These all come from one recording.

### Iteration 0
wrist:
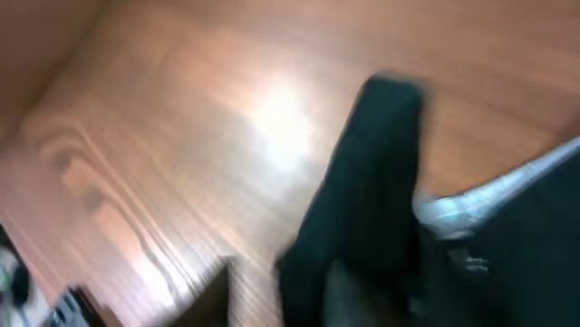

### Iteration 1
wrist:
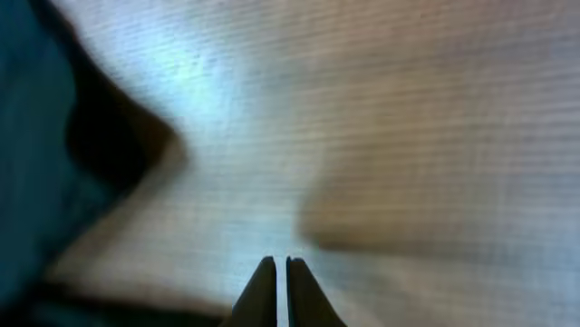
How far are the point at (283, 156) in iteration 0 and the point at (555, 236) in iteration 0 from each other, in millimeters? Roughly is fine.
approx. 290 millimeters
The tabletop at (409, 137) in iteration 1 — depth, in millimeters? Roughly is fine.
approx. 86 millimeters
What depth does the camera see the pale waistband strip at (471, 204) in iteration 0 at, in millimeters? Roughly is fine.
approx. 298 millimeters
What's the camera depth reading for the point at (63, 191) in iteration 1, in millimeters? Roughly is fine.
approx. 136 millimeters
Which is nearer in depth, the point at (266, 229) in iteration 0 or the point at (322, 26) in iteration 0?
the point at (266, 229) in iteration 0
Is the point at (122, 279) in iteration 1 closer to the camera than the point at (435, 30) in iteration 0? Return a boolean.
true
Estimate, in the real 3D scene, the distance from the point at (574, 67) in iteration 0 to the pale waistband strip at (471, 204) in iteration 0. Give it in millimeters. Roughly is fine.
approx. 188 millimeters
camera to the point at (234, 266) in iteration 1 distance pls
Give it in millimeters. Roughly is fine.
approx. 121 millimeters
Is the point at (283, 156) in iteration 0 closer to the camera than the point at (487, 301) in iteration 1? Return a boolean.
false
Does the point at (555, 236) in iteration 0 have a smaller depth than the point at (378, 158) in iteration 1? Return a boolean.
false
